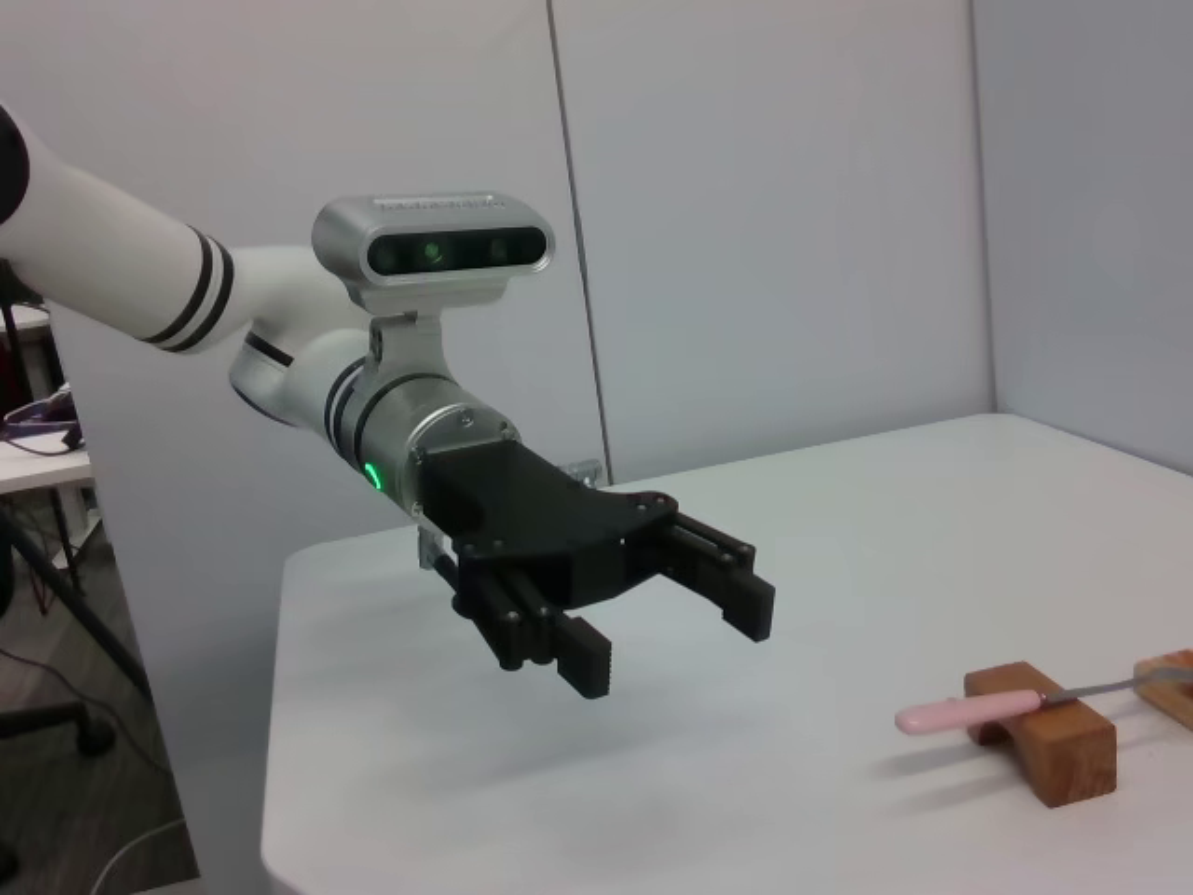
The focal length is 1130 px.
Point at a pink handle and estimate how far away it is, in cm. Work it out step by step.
Pixel: (955, 713)
Edges: (897, 723), (1041, 700)
Apparent size = √((1041 − 897)² + (723 − 700)²) = 146 px
Physical size ≈ 5.6 cm
Distance = focal length × physical size / apparent size = 1130 × 5.6 / 146 = 43.3 cm
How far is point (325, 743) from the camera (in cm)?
54.9
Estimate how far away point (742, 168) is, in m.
0.891
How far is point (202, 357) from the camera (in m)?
0.849
